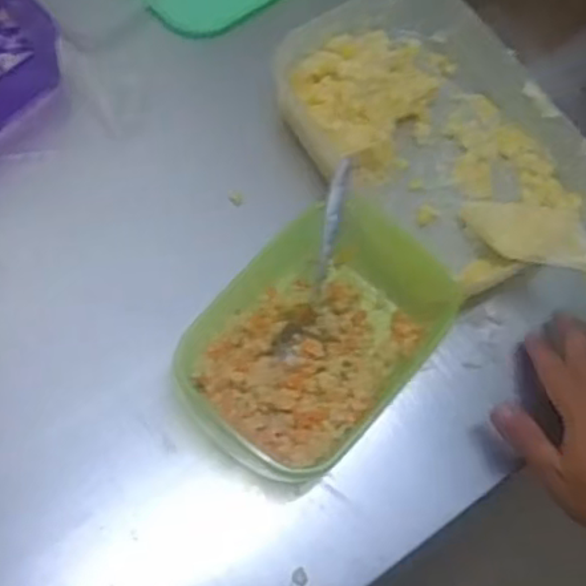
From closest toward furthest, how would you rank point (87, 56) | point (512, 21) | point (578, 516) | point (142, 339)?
point (578, 516) → point (142, 339) → point (87, 56) → point (512, 21)

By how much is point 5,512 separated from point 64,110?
32.5 cm

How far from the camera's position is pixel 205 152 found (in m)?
0.626

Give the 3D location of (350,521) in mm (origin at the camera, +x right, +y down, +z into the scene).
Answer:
(39, 159, 523)

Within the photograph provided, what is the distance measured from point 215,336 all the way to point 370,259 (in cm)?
14.7

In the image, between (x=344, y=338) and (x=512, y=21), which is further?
(x=512, y=21)

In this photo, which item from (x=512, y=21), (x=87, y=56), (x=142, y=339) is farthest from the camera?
(x=512, y=21)

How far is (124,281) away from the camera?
22.72 inches

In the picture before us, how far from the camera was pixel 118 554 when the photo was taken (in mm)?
502

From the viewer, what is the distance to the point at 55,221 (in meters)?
0.583

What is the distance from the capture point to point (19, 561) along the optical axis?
0.492 metres

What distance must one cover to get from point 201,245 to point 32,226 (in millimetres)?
134

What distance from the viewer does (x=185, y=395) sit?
1.652 ft

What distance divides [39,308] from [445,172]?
1.137 ft

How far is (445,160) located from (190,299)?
0.243m

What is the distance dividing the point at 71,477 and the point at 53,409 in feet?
0.168

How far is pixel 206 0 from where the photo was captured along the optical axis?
682 millimetres

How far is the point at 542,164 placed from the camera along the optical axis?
25.12 inches

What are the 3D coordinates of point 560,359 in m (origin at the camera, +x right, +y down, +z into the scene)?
(0.187, 0.048, 0.554)

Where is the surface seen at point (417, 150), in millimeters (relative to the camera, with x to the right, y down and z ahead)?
(103, -119, 654)

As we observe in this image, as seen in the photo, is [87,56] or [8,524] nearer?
[8,524]

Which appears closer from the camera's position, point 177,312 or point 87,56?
point 177,312

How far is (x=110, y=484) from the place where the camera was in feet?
1.707
